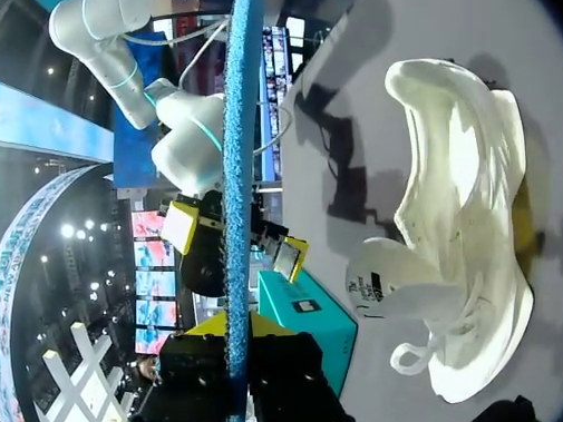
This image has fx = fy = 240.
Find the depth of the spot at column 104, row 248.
about 472.2 cm
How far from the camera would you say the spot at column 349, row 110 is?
about 41.4 cm
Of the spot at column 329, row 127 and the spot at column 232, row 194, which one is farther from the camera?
the spot at column 329, row 127
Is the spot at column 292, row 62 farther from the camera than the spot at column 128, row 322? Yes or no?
no
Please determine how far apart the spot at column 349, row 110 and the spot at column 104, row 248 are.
about 640.9 cm
